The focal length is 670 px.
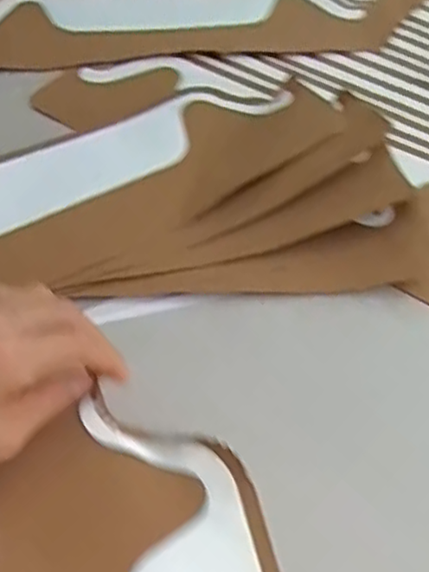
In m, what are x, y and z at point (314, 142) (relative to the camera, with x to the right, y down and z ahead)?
(0.074, -0.106, 0.508)

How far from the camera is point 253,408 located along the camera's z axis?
413mm

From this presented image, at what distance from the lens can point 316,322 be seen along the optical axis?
0.436 metres

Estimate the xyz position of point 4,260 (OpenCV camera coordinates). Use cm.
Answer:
(-14.1, -1.7, 45.0)

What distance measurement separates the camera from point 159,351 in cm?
42.1

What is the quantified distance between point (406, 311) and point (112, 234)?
20.5 cm

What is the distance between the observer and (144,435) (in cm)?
35.6

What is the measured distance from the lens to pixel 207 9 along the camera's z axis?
705 mm

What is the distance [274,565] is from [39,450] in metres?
0.135

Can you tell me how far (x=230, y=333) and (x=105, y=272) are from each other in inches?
3.66

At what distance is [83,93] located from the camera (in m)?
0.597

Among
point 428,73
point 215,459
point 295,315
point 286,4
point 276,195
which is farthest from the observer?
point 286,4

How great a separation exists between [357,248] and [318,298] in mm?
46

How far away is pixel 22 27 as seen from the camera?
2.177 ft

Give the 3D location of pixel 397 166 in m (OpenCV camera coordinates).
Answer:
(0.135, -0.087, 0.502)

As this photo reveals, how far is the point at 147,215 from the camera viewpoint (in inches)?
18.66

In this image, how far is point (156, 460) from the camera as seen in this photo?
35.0 centimetres

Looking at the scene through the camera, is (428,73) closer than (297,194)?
No

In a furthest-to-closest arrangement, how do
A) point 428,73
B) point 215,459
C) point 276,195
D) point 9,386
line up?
point 428,73 > point 276,195 > point 215,459 > point 9,386

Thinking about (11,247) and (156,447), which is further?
(11,247)

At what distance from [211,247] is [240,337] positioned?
0.070 metres

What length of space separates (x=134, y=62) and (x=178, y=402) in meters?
0.350

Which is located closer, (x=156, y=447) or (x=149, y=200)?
(x=156, y=447)
